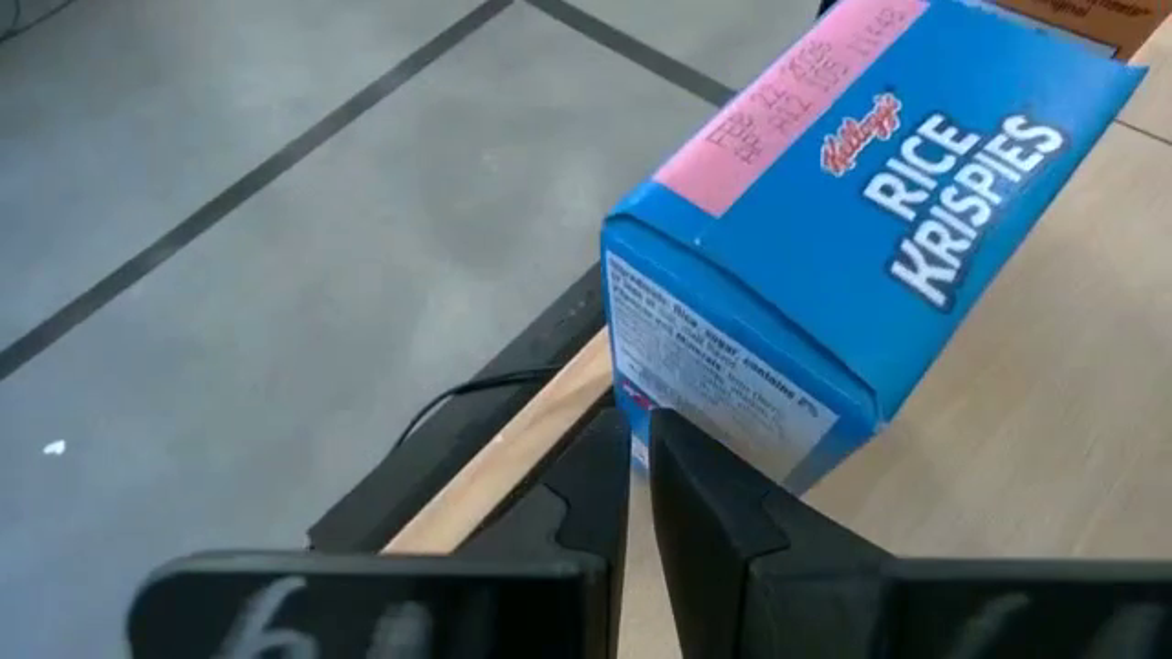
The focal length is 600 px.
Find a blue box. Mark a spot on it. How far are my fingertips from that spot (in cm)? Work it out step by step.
Where the fingertips would meet: pixel (644, 438), depth ≈ 11.0 cm
Blue box: pixel (826, 257), depth ≈ 6.6 cm
Ahead = object depth − fingertip depth = 6.6 − 11.0 = -4.4 cm
Right of the fingertips ≈ 1.6 cm
Down from the fingertips ≈ -2.8 cm
Distance = √(ahead² + right² + down²) = √((-4.4)² + 1.6² + (-2.8)²) = 5.5 cm
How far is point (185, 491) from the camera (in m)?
1.15
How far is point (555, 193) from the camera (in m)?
1.40
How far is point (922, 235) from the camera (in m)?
0.07
